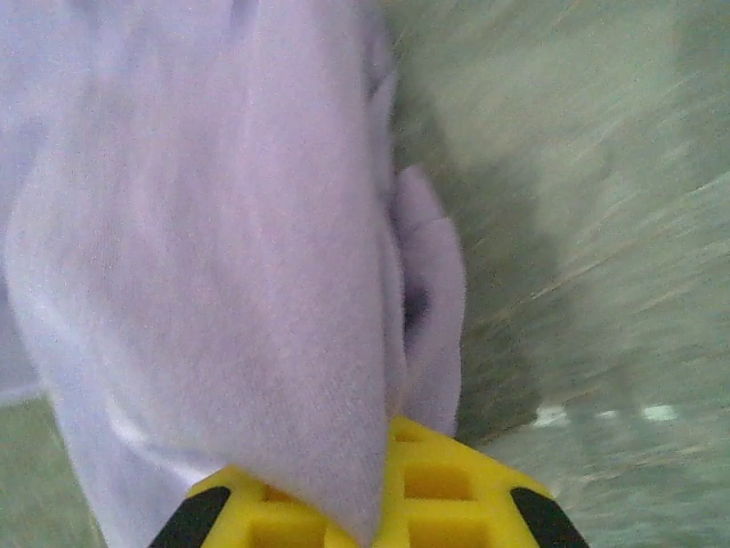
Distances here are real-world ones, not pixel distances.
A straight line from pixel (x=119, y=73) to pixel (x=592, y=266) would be 238 millimeters long.
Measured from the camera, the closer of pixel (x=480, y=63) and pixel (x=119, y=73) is pixel (x=480, y=63).
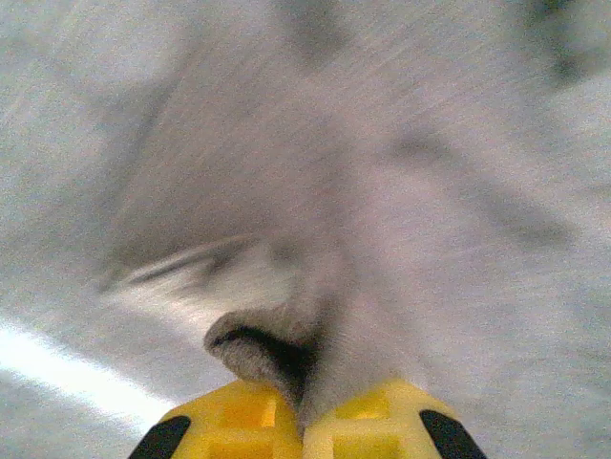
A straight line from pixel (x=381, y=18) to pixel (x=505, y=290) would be 174 millimeters long.
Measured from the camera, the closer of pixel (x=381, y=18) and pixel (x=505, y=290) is pixel (x=381, y=18).
